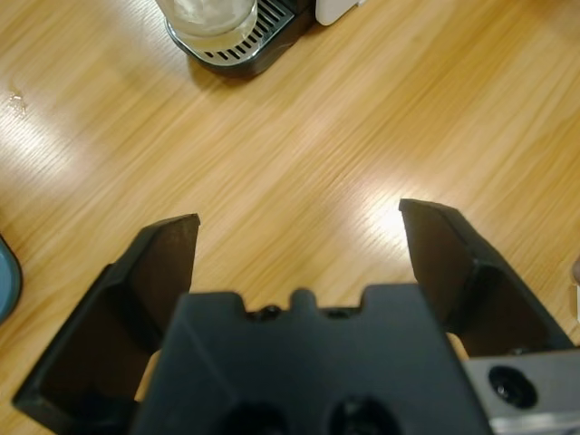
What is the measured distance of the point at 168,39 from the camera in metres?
0.224

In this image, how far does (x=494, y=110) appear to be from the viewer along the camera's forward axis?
8.61 inches

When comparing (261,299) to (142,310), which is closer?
(142,310)

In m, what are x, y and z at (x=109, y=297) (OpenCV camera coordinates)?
(-0.049, 0.017, 0.071)

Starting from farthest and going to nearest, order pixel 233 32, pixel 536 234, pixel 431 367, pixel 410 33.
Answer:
pixel 410 33 → pixel 536 234 → pixel 233 32 → pixel 431 367

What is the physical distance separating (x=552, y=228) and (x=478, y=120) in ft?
0.340

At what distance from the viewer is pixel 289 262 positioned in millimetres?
203

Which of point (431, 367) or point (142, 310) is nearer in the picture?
point (431, 367)

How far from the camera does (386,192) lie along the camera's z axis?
0.688ft

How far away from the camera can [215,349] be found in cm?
4.8

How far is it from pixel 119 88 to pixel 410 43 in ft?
0.804

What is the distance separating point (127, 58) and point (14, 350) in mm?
246

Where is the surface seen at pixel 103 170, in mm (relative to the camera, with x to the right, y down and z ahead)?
(-151, -50, 210)

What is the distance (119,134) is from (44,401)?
8.63 inches

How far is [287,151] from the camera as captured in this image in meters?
0.213

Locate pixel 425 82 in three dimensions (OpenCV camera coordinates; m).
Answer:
(0.107, -0.126, 0.221)

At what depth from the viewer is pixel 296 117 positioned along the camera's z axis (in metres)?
0.217

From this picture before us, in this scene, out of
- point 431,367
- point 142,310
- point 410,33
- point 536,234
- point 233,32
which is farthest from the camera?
point 410,33

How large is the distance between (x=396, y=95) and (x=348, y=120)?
4.6cm

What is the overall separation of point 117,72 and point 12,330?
0.218m

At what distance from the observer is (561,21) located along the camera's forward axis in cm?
23.1

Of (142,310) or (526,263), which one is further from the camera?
(526,263)

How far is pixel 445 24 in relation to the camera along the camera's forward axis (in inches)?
8.99
